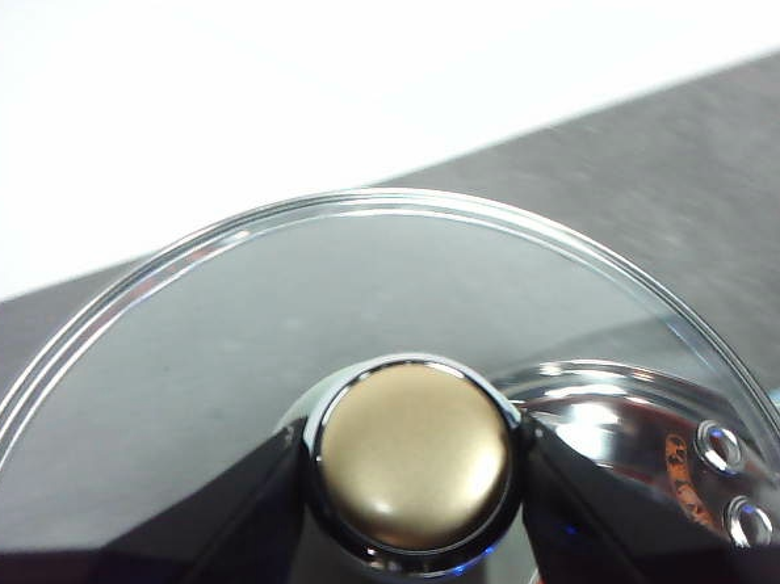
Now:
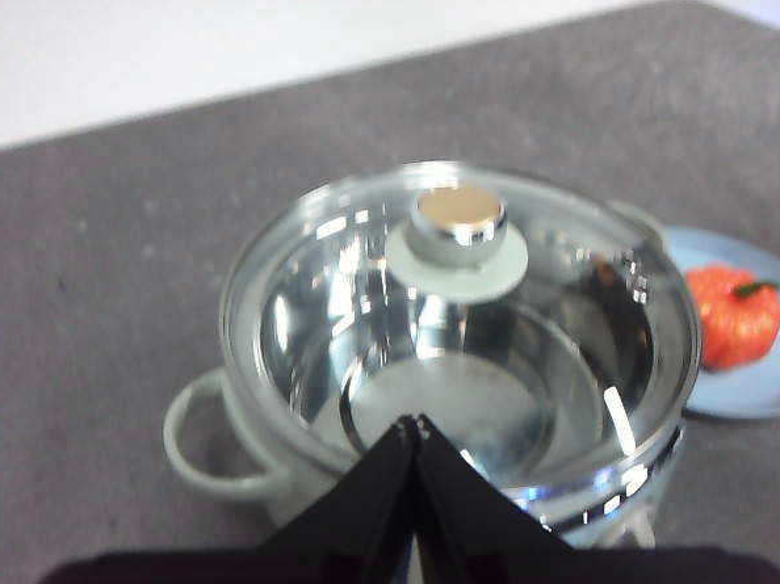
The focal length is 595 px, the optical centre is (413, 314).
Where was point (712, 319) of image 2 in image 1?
out of view
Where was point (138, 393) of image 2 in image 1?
hidden
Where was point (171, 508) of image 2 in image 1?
out of view
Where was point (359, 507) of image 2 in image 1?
on the gripper
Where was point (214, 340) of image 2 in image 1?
hidden
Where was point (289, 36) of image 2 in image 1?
[421, 122]
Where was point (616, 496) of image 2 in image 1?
out of view
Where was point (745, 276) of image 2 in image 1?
out of view
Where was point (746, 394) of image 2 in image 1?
out of view
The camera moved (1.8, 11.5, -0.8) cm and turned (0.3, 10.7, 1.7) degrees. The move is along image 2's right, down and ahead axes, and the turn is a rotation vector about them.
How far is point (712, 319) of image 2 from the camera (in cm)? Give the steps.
In image 1: out of view, so can't triangulate
Depth by eye ≈ 41.4 cm
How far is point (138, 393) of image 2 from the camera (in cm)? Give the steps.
In image 1: hidden, so can't triangulate
Depth by eye ≈ 44.1 cm
